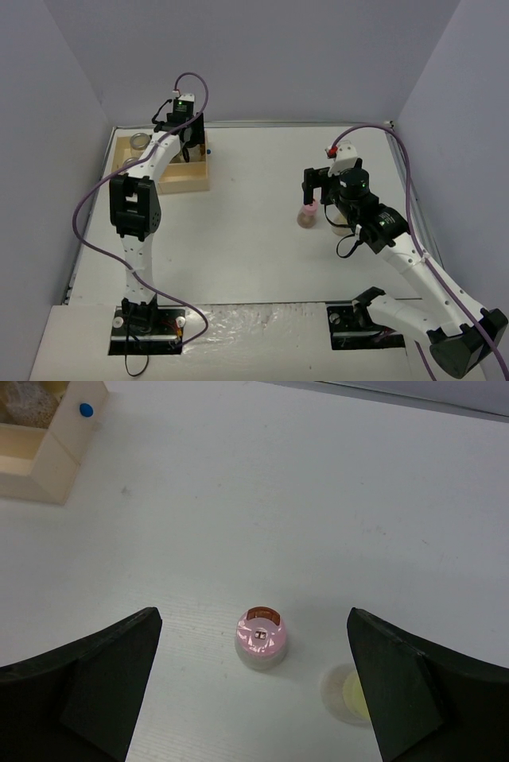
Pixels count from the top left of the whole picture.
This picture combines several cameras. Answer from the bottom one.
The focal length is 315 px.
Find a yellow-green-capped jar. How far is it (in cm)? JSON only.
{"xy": [346, 694], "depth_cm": 28.8}
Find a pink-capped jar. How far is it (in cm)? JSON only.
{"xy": [259, 639], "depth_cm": 28.4}
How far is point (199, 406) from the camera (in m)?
0.514
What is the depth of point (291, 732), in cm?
35.2
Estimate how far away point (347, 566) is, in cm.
41.7
